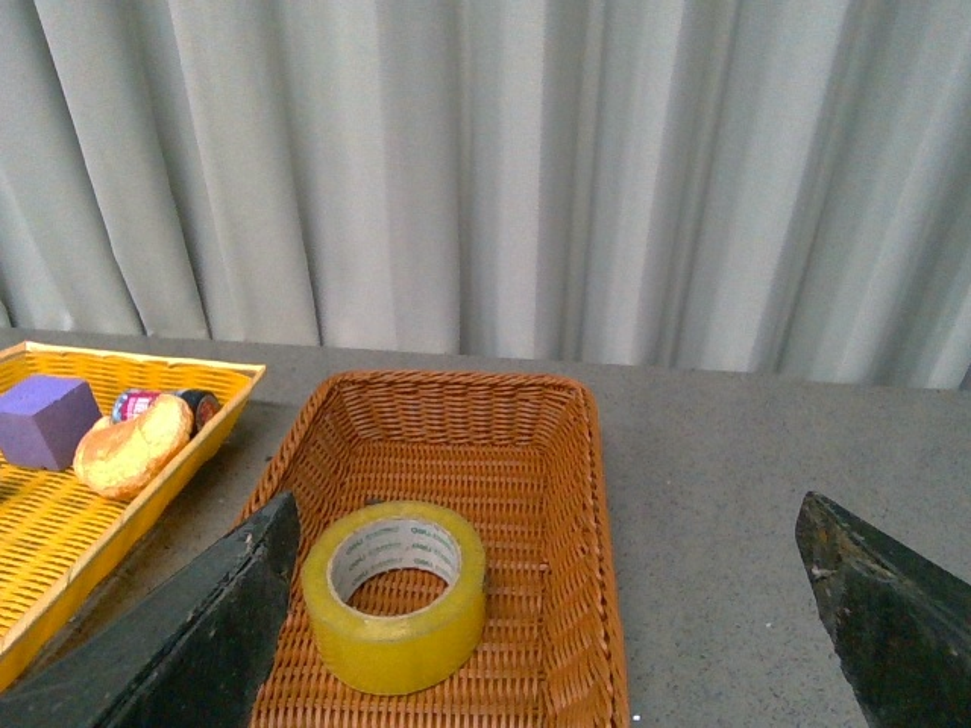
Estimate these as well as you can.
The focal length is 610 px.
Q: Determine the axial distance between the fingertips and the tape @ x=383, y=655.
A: That'd be 12.9 centimeters.
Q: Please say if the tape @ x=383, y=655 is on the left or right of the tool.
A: Left, that's it.
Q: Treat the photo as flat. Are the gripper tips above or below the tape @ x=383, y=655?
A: In the photo, the gripper tips are above the tape @ x=383, y=655.
